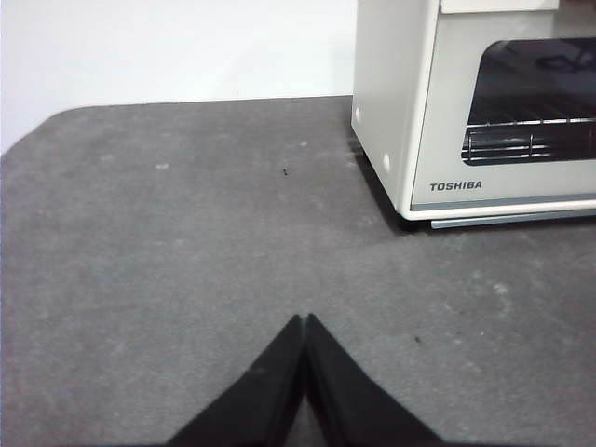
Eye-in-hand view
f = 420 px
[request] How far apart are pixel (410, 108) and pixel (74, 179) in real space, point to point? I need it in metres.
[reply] The distance is about 0.366 m.
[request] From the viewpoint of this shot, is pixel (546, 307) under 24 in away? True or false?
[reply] true
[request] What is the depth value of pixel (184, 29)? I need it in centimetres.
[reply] Maybe 63.0 cm.
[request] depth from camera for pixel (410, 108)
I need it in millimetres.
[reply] Depth: 297 mm.
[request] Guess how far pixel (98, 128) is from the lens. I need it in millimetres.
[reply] The depth is 598 mm.
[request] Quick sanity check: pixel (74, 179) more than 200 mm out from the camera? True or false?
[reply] true
